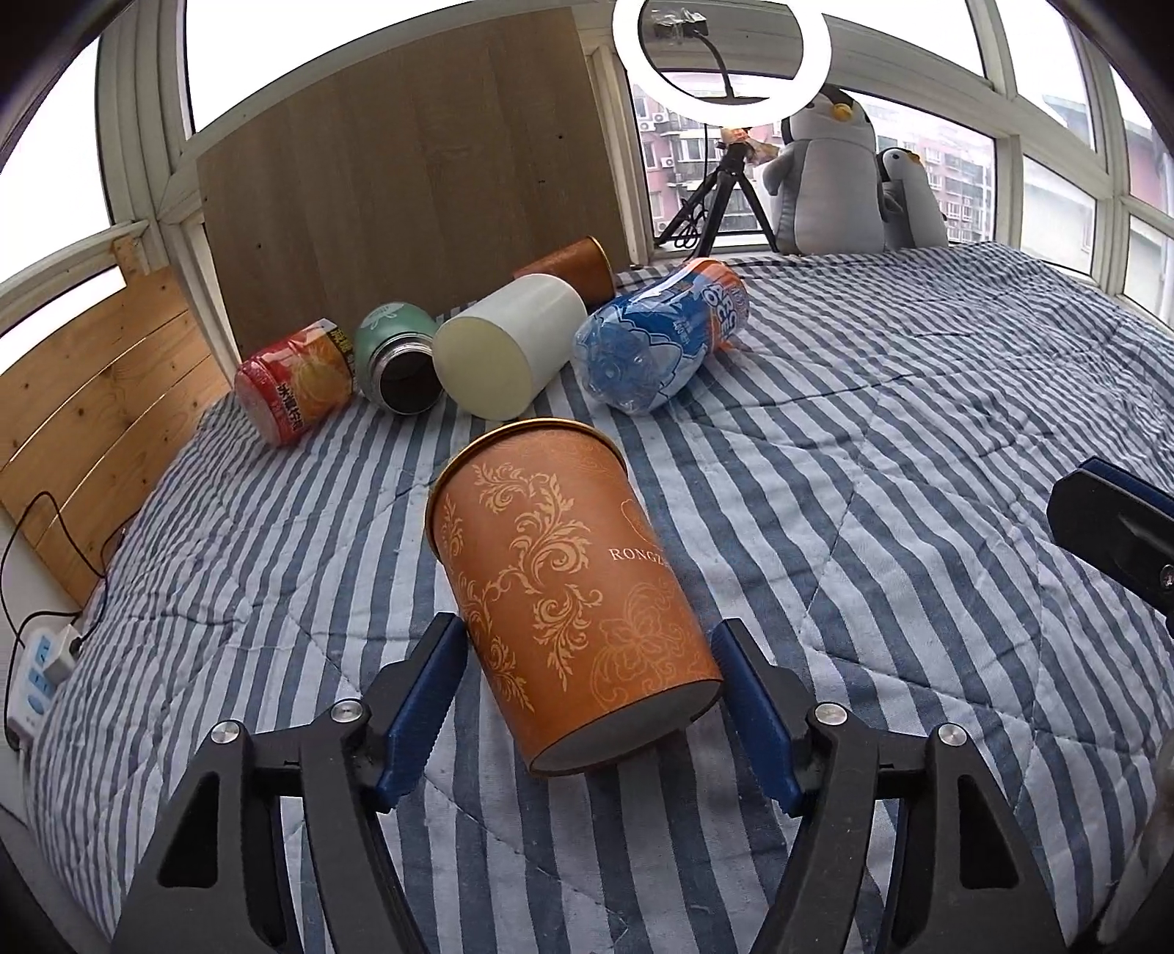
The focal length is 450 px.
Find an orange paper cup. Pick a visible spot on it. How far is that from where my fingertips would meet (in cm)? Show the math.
Where the fingertips would meet: pixel (588, 617), depth ≈ 13.1 cm
Orange paper cup: pixel (593, 650), depth ≈ 9.2 cm
Ahead = object depth − fingertip depth = 9.2 − 13.1 = -3.9 cm
Right of the fingertips ≈ 0.1 cm
Down from the fingertips ≈ -0.3 cm
Distance = √(ahead² + right² + down²) = √((-3.9)² + 0.1² + (-0.3)²) = 3.9 cm
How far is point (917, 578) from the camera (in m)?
0.137
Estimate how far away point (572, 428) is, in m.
0.132
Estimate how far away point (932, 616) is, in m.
0.125
